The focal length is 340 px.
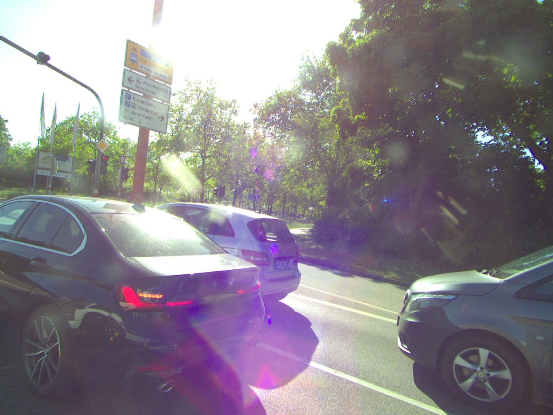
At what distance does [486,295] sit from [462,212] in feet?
42.0

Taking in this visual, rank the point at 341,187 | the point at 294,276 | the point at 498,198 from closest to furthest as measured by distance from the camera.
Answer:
1. the point at 294,276
2. the point at 498,198
3. the point at 341,187

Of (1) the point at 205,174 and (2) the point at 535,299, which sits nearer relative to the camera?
(2) the point at 535,299

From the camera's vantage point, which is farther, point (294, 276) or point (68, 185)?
point (68, 185)

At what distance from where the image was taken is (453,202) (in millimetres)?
17010

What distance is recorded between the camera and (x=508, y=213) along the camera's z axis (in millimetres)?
13527

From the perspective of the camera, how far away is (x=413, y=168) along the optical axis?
1425 cm

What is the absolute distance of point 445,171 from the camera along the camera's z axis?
1150cm

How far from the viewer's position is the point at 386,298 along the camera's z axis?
8302mm

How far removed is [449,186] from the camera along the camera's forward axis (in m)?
15.9

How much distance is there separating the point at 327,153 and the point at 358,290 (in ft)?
82.7

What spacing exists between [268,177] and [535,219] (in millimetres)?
20734

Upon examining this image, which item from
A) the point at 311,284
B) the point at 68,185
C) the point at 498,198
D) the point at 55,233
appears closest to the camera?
the point at 55,233

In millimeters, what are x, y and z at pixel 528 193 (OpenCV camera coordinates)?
(10298, -528, 14578)

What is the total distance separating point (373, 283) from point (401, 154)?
4532mm

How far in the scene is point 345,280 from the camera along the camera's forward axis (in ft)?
33.6

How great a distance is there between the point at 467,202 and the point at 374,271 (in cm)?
681

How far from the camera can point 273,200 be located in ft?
101

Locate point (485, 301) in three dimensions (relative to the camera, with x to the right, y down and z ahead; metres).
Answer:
(2.03, 0.88, 3.42)

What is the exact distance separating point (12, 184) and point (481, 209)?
2686 inches

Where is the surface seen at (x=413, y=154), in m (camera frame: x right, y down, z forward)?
(4.71, -1.74, 12.07)

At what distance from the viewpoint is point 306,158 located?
93.1 feet

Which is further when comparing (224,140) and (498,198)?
(224,140)
